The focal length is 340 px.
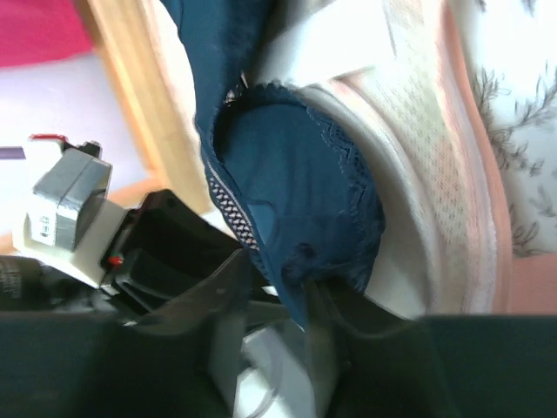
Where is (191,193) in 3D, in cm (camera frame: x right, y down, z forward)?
(-12.8, -2.8, 49.9)

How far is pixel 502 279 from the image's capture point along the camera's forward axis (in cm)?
10.7

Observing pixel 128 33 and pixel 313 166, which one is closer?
pixel 313 166

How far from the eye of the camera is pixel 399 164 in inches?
4.86

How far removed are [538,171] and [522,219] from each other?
1.8 cm

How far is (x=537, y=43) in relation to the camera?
85 millimetres

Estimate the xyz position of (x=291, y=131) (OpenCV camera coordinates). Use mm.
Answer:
(5, -33, 140)

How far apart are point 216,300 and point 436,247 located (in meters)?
0.080

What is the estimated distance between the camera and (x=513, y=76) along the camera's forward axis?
0.092 meters

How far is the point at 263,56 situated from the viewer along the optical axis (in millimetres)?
158

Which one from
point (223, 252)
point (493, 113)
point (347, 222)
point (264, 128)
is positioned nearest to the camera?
point (493, 113)

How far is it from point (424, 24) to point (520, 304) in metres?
0.097

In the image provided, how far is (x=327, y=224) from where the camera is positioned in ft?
0.414

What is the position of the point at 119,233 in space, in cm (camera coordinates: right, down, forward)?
(-10.3, 1.4, 22.0)

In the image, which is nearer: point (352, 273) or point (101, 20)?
point (352, 273)

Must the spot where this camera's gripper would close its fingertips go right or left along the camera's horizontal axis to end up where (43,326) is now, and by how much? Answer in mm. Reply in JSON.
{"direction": "left", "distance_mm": 22}

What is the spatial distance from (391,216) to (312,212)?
3.3 centimetres

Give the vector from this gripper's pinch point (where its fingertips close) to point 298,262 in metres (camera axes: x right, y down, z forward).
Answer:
(0.009, 0.000, -0.018)

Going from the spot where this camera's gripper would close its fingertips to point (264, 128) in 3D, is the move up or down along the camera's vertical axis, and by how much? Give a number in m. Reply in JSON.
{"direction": "up", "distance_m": 0.056}

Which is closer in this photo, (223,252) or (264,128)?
(264,128)

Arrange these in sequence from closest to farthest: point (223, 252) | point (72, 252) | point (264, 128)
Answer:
point (264, 128) → point (72, 252) → point (223, 252)

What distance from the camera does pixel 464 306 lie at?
11.8 centimetres

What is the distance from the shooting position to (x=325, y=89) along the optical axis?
0.136m

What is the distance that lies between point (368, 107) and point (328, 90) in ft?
0.062

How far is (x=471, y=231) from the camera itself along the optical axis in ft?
0.361

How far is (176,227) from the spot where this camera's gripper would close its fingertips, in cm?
11.0

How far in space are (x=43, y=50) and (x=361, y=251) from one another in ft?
1.948
